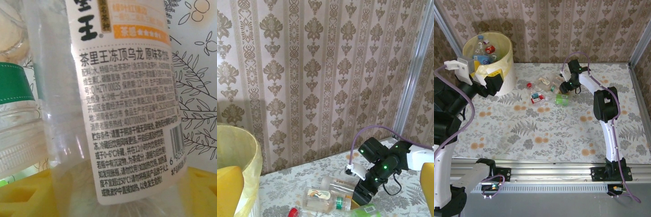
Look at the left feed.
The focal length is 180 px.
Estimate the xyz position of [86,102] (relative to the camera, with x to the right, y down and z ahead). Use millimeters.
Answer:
(-7, -2, 62)

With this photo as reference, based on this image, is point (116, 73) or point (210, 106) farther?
point (210, 106)

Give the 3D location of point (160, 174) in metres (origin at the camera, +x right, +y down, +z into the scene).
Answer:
(0.019, 0.024, 0.064)

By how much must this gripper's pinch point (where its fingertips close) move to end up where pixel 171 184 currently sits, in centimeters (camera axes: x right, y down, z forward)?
(1.5, -0.7, -2.8)

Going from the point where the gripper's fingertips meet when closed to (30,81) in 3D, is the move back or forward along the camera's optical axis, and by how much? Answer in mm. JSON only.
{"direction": "forward", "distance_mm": 26}

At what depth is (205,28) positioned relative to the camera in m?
0.097

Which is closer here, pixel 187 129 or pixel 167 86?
pixel 167 86

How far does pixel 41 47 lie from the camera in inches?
2.91

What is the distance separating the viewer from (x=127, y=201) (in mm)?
61

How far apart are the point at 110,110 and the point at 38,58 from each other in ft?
0.128

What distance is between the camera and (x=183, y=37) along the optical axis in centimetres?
9.9

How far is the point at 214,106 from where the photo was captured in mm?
98

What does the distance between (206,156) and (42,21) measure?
0.110 meters

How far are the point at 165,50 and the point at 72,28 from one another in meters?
0.037

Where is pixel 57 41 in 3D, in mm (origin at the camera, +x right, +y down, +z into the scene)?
(-19, -25, 68)

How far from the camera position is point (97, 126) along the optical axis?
6.1 cm

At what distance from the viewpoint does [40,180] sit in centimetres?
7.6

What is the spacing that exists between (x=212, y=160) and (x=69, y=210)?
0.084 metres

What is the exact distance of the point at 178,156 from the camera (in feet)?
0.226

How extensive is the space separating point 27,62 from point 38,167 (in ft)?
0.229

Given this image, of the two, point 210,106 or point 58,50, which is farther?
point 210,106

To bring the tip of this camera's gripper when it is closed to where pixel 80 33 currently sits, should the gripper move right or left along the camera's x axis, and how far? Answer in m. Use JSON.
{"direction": "left", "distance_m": 0.018}

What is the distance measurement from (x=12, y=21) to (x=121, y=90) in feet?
0.329

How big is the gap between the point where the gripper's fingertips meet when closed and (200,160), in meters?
0.047

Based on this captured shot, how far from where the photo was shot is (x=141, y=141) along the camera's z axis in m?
0.062
